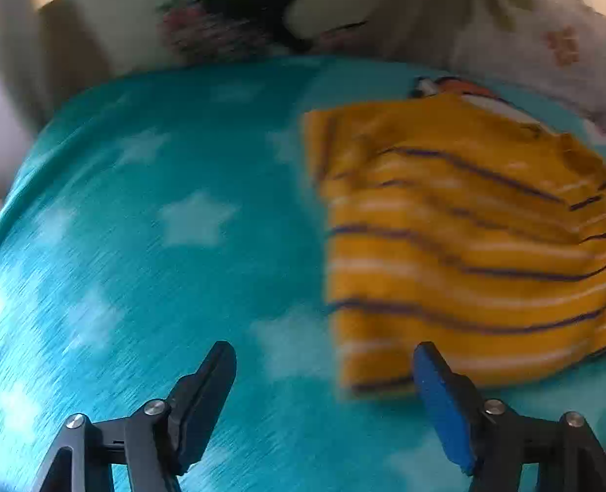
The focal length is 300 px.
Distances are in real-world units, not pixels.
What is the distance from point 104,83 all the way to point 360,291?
17.42 inches

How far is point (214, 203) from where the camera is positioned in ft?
0.739

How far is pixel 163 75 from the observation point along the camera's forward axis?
31.6 centimetres

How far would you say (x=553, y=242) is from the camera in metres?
0.188

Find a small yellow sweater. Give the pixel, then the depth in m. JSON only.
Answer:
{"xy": [484, 251], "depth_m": 0.185}

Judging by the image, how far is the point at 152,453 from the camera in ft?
0.170

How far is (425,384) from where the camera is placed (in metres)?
0.088

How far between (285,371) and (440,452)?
4.45 inches

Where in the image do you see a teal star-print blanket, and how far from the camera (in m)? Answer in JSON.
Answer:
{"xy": [171, 241], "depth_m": 0.207}

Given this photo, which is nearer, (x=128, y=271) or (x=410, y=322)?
(x=410, y=322)

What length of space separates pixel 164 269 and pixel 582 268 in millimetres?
338

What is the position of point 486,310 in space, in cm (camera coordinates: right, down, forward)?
(11.8, 4.1, 16.7)

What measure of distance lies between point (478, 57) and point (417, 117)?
247mm

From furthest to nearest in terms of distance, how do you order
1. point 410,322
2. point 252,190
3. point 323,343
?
point 252,190
point 323,343
point 410,322

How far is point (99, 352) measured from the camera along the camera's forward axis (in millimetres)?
163

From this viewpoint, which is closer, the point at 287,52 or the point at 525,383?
the point at 525,383

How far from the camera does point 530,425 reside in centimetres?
5.4

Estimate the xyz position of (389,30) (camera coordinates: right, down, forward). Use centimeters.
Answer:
(12.0, -32.4, 35.2)

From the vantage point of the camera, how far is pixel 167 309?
181mm
